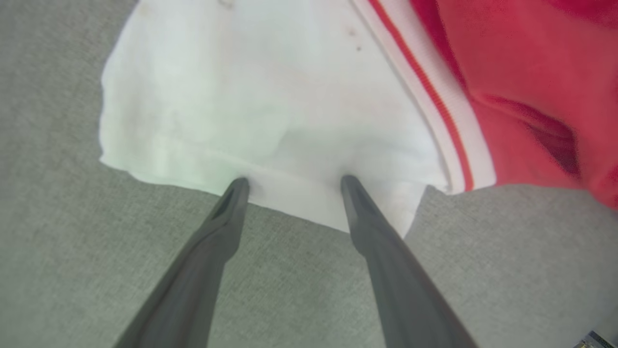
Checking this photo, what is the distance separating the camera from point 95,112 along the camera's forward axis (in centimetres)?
9.6

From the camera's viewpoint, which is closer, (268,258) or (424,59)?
(424,59)

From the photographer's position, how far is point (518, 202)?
0.103 metres

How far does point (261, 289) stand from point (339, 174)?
66 mm

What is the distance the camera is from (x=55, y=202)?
0.105 metres

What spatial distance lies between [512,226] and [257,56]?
0.135 metres

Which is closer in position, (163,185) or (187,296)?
(187,296)

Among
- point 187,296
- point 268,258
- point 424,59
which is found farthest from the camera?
point 268,258

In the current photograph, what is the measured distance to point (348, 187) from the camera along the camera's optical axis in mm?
93

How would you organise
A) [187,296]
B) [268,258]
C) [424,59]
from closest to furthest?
1. [187,296]
2. [424,59]
3. [268,258]

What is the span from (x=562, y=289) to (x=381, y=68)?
159 millimetres

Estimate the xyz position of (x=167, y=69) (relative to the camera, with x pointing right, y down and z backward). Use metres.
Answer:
(-0.052, -0.037, -0.088)

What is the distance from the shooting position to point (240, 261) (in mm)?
107

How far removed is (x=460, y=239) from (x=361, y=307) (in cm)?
5.7

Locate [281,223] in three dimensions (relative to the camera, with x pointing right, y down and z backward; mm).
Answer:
(-11, 25, -103)

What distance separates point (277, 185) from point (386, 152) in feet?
0.157

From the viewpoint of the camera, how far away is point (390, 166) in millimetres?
100

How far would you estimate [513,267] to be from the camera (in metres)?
0.112

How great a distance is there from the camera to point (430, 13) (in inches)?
3.27

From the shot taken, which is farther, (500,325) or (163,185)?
(500,325)

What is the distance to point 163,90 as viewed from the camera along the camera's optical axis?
9.0cm

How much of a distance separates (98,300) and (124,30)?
0.129 m

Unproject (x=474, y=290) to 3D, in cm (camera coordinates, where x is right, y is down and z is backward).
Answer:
(8.5, 6.2, -11.5)
